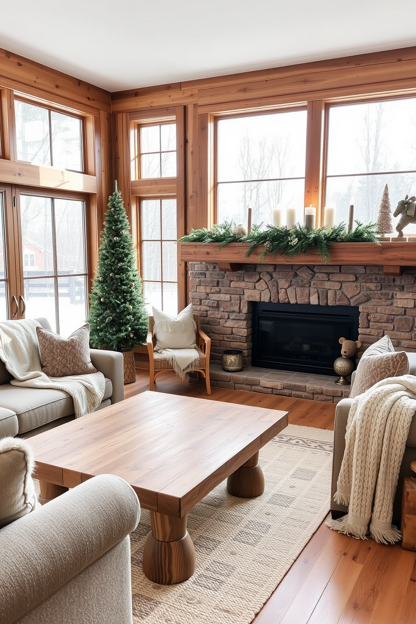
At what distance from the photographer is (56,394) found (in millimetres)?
3471

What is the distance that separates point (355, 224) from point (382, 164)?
0.57 meters

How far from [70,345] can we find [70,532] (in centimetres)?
261

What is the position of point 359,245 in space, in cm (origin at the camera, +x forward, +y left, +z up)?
(434, -126, 55)

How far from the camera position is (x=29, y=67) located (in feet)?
15.3

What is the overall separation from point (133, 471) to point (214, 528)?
0.62 m

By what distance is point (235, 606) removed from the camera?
204 centimetres

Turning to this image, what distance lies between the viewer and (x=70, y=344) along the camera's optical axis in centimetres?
389

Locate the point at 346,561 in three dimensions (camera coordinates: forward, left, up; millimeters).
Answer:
(2340, -620, -1120)

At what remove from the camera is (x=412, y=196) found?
4.46 m

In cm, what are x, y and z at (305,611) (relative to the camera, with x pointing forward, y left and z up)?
(202, -38, -116)

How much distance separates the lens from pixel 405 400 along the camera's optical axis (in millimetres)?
2504

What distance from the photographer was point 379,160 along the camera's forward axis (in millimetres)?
4629

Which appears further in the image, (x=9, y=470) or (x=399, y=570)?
(x=399, y=570)

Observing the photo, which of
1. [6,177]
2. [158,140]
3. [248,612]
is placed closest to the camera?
[248,612]

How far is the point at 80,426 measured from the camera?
113 inches

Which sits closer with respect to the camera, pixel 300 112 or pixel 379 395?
pixel 379 395

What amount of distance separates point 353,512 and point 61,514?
164 centimetres

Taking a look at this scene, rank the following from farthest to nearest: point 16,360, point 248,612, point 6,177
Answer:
point 6,177 → point 16,360 → point 248,612

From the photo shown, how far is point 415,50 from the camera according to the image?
14.1 ft

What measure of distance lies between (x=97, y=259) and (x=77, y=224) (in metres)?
0.41

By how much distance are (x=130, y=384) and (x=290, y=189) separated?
2.49 m

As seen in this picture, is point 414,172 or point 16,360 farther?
point 414,172
